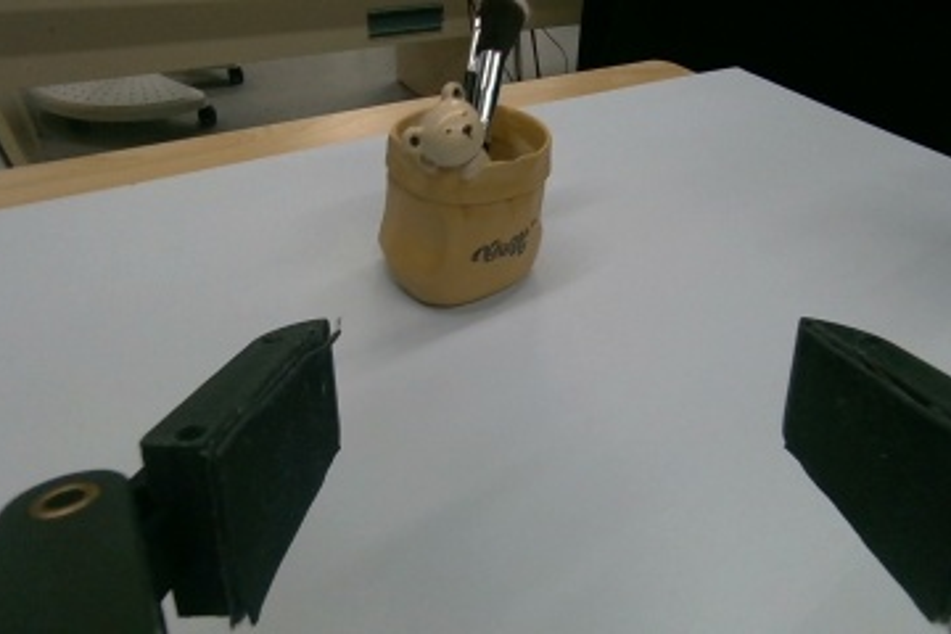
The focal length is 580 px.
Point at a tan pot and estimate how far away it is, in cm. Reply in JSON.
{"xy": [460, 223], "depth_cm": 26.0}
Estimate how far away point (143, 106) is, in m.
1.572
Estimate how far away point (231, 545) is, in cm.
6.5
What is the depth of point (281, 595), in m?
0.182
